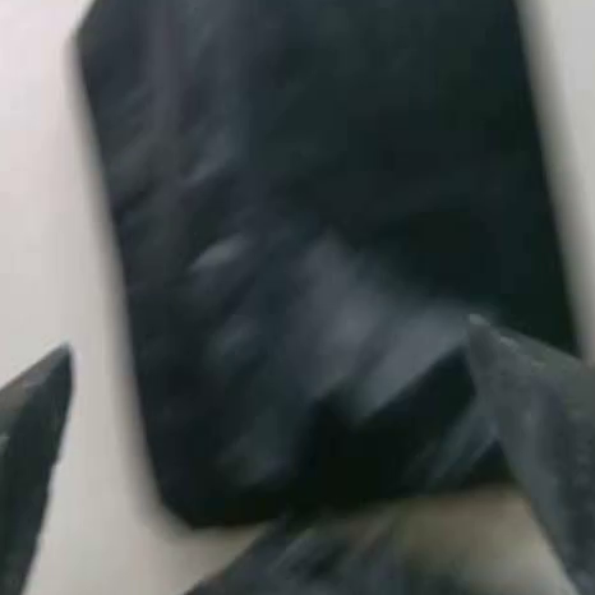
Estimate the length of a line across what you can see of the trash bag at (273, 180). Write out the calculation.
True size ~ 28.6 cm
Edge pixels: (110, 210), (539, 134)
Size in pixels = sqrt((539 - 110)**2 + (210 - 134)**2) = 436 px
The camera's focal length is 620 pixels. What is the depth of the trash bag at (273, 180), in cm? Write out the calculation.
Depth = focal length * true size / size in pixels = 620 * 28.6 / 436 = 40.7 cm
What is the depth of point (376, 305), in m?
0.393
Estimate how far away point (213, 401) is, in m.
0.427
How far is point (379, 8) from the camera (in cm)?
37.3
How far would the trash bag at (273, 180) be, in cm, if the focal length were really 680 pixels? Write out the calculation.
Depth = focal length * true size / size in pixels = 680 * 28.6 / 436 = 44.6 cm
